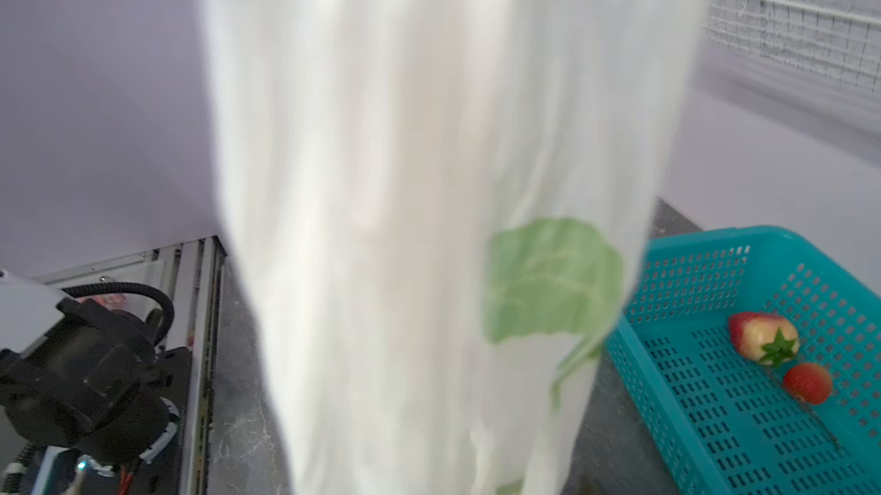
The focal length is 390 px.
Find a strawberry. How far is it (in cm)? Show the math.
Location: (764, 335)
Edge pixels: (762, 364), (764, 313)
Apparent size = sqrt((764 - 762)**2 + (364 - 313)**2) = 51 px
True size ~ 5.2 cm
Depth = focal length * true size / apparent size = 390 * 5.2 / 51 = 39.8 cm
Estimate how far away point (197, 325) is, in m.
0.488
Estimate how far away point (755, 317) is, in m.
0.431
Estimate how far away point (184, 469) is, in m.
0.367
